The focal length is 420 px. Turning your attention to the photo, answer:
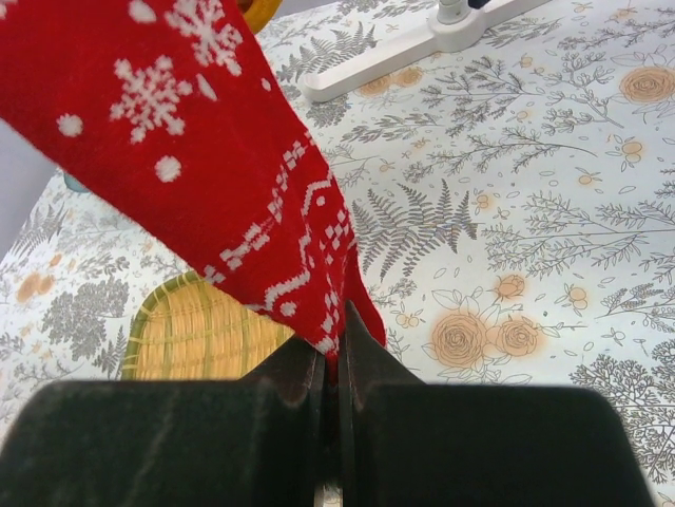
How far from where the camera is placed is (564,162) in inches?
13.31

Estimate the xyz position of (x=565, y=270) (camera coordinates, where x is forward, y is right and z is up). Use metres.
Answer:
(0.300, 0.166, -0.009)

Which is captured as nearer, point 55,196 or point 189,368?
point 189,368

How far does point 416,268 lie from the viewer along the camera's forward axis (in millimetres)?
352

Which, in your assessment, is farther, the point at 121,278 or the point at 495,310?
the point at 121,278

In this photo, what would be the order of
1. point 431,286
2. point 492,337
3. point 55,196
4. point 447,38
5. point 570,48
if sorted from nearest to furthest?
point 492,337, point 431,286, point 570,48, point 447,38, point 55,196

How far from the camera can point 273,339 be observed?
357mm

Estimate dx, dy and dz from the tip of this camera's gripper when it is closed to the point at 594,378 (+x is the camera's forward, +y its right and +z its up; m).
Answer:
(0.115, 0.167, -0.059)

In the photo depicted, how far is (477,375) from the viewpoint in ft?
0.965

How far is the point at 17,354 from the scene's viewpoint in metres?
0.533

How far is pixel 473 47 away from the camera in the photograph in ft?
1.438

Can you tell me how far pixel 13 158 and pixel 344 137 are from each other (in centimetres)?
61.4

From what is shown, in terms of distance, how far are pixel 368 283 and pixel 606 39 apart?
1.020 feet

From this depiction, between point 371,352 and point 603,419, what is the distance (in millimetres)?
65

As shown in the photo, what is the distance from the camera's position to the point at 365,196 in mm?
408

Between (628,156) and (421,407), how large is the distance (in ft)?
1.214

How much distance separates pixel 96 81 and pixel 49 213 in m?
0.741

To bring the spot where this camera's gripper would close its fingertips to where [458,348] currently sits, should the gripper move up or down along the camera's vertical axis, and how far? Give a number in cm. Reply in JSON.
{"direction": "down", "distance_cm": 4.8}

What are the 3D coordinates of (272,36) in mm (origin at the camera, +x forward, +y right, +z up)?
(619, -98, 333)

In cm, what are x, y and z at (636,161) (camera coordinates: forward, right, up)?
(31.4, 22.9, 7.4)

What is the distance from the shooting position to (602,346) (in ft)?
0.886

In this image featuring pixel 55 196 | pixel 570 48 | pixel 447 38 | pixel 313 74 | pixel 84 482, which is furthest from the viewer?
pixel 55 196

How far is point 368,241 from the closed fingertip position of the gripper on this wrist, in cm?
23.8

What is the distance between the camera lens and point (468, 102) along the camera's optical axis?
1.335ft

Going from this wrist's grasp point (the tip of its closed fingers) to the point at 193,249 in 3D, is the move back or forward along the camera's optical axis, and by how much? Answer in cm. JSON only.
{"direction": "back", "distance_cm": 6.7}

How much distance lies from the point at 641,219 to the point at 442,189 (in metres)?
0.152
